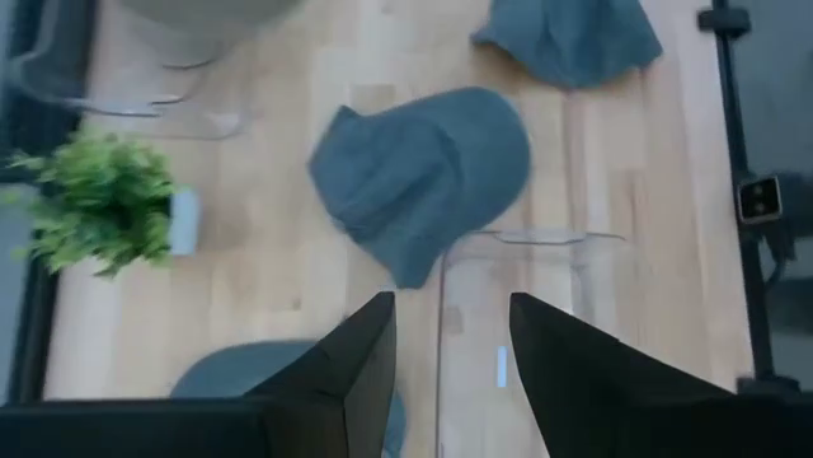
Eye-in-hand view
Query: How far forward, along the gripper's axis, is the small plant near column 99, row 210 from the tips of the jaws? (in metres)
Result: Around 0.196 m.
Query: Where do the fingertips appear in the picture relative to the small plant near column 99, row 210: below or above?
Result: Below.
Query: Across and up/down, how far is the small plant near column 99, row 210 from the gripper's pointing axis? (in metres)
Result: Left: 0.244 m / down: 0.033 m.
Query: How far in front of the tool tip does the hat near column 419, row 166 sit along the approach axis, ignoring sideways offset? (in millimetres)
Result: Around 290 mm.
